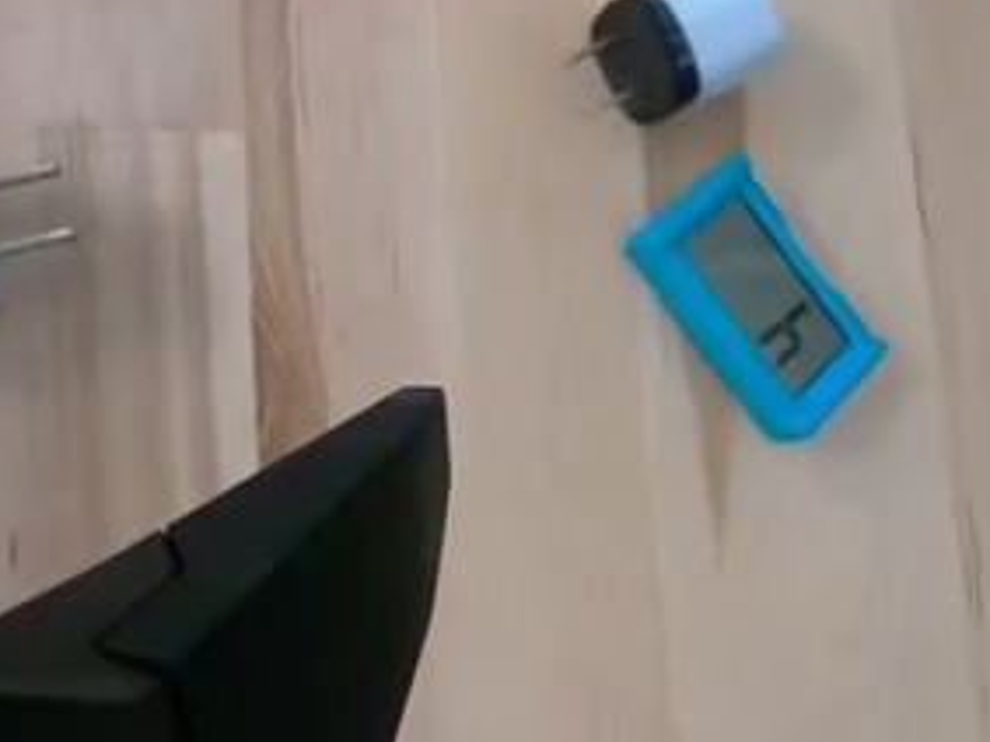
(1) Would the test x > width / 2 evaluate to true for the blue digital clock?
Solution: yes
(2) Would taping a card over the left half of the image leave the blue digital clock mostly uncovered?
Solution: yes
